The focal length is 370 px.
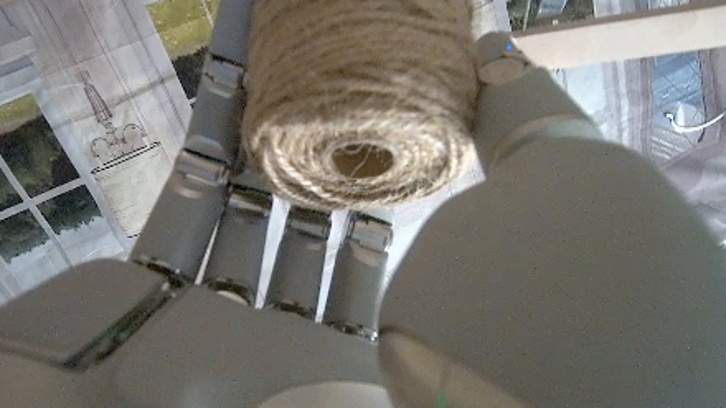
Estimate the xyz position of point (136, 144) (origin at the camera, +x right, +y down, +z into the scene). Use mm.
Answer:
(-345, -83, 525)

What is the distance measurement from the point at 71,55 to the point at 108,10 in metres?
0.076

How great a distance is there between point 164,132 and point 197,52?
0.121 m

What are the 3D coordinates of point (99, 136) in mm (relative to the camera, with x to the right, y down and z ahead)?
(-391, -93, 508)

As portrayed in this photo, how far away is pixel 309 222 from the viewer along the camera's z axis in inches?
4.99

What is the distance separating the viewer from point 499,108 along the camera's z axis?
0.085 meters

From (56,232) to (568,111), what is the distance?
683 mm

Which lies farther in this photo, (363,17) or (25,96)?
(25,96)

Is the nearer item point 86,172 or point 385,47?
point 385,47

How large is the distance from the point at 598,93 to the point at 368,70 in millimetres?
810

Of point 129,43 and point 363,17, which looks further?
point 129,43

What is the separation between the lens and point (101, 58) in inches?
19.13

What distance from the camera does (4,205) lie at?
1.608 ft

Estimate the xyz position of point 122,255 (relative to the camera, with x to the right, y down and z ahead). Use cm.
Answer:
(-39.4, 7.7, 55.7)

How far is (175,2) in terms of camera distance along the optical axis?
0.500 m

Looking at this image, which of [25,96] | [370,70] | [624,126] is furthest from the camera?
[624,126]

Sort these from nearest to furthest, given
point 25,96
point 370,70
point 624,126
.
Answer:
point 370,70 < point 25,96 < point 624,126

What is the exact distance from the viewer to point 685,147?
2.770 feet

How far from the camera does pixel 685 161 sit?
854mm

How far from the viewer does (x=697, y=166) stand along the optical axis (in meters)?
0.869

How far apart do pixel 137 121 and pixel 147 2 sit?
0.151 meters

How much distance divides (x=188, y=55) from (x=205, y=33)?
1.47 inches

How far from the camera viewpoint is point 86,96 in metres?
0.491
